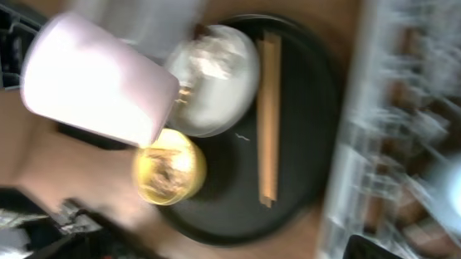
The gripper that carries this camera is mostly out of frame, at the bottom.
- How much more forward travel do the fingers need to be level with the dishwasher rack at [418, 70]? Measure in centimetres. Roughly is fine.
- 22 centimetres ahead.
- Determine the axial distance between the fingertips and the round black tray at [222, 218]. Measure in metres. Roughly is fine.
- Around 0.26 metres forward.
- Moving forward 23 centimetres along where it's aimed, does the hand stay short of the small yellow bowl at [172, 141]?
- Yes
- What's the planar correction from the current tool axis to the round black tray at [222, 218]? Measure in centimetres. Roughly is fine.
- The in-plane displacement from the gripper axis to the round black tray at [222, 218] amounts to 1 centimetre right and 20 centimetres down.
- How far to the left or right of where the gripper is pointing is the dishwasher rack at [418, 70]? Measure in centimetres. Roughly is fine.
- About 22 centimetres right.
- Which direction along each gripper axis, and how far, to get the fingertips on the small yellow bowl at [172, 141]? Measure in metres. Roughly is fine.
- You'd move 0.07 metres left, 0.10 metres down and 0.34 metres forward.
